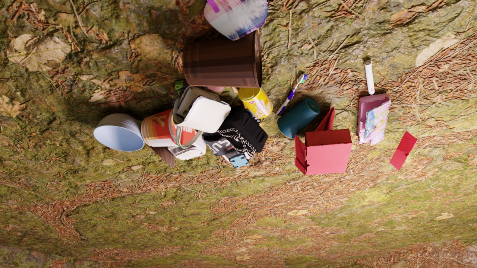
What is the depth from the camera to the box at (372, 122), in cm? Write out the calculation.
Opposite edges: (374, 94), (372, 145)
Real size parallel to the image plane ≈ 16.0 cm
Size in the image = √((374 - 372)² + (145 - 94)²) = 51 px
Focal length ≈ 340 px
Depth = focal length · real size / size in the image = 340 · 16.0 / 51 = 106.7 cm
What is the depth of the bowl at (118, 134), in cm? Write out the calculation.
Opposite edges: (93, 132), (140, 132)
Real size parallel to the image plane ≈ 14.7 cm
Size in the image = 140 - 93 = 47 px
Depth = focal length · real size / size in the image = 340 · 14.7 / 47 = 106.3 cm
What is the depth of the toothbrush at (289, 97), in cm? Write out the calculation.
Opposite edges: (305, 74), (277, 115)
Real size parallel to the image plane ≈ 14.4 cm
Size in the image = √((305 - 277)² + (115 - 74)²) = 50 px
Depth = focal length · real size / size in the image = 340 · 14.4 / 50 = 97.9 cm
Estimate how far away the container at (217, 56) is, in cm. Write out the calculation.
Opposite edges: (182, 60), (261, 60)
Real size parallel to the image plane ≈ 18.7 cm
Size in the image = 261 - 182 = 79 px
Depth = focal length · real size / size in the image = 340 · 18.7 / 79 = 80.5 cm
